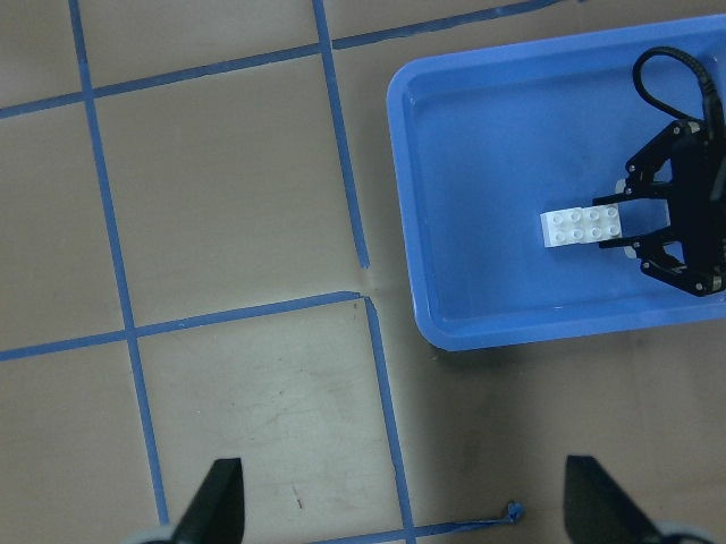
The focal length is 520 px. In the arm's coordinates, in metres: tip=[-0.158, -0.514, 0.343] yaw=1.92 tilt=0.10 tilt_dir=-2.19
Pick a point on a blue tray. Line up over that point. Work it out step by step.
Blue tray: at (511, 133)
Where the gripper would land: (400, 325)
Error right in the picture ≈ 0.105 m
Error up in the picture ≈ 0.184 m
Picture right, in the arm's axes = (cos(yaw), sin(yaw)) = (cos(1.92), sin(1.92)) = (-0.342, 0.940)
Picture up, in the arm's axes = (-sin(yaw), cos(yaw)) = (-0.940, -0.342)
Move = error right * picture right + error up * picture up = 0.105 * (-0.342, 0.940) + 0.184 * (-0.940, -0.342) = (-0.209, 0.036) m
Goal = tip + move = (-0.158, -0.514) + (-0.209, 0.036) = (-0.367, -0.478) m
Distance to move = sqrt((-0.209)^2 + 0.036^2) = 0.212 m
Lined up before moving (within 0.02 m)? 0.212 >= 0.02, so no
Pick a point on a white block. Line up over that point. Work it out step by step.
White block: at (596, 223)
Where the gripper would land: (400, 325)
Error right in the picture ≈ 0.177 m
Error up in the picture ≈ 0.095 m
Picture right, in the arm's axes = (cos(yaw), sin(yaw)) = (cos(1.92), sin(1.92)) = (-0.342, 0.940)
Picture up, in the arm's axes = (-sin(yaw), cos(yaw)) = (-0.940, -0.342)
Move = error right * picture right + error up * picture up = 0.177 * (-0.342, 0.940) + 0.095 * (-0.940, -0.342) = (-0.150, 0.134) m
Goal = tip + move = (-0.158, -0.514) + (-0.150, 0.134) = (-0.308, -0.380) m
Distance to move = sqrt((-0.150)^2 + 0.134^2) = 0.201 m
Lined up before moving (within 0.02 m)? 0.201 >= 0.02, so no
